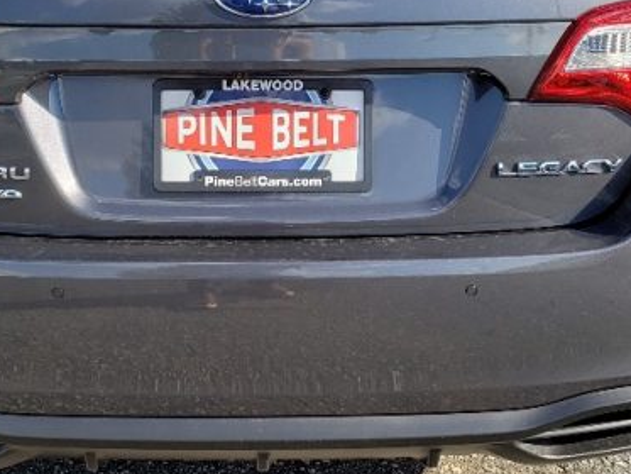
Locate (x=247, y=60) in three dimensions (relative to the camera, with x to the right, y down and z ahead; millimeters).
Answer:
(-106, -279, 1593)

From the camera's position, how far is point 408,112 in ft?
5.42

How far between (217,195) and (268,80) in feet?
0.67

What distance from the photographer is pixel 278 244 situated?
1655 millimetres

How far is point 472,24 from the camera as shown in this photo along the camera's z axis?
5.34 ft

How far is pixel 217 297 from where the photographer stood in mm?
1625

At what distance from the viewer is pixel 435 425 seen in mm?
1742

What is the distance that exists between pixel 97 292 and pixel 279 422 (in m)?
0.37

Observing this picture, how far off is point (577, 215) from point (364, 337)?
0.41 metres

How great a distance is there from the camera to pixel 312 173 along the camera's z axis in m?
1.66

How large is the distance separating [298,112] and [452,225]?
0.31 m

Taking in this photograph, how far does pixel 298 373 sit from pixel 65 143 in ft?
1.74

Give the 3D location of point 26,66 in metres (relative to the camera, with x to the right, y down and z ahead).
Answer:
(-0.46, -0.27, 1.57)

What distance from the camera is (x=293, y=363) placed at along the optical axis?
5.49 ft

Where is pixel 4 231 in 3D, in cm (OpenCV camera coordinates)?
(-51, -1, 163)

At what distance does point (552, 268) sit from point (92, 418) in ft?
2.58

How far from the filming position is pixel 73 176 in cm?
162

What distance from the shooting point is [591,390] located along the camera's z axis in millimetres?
1768
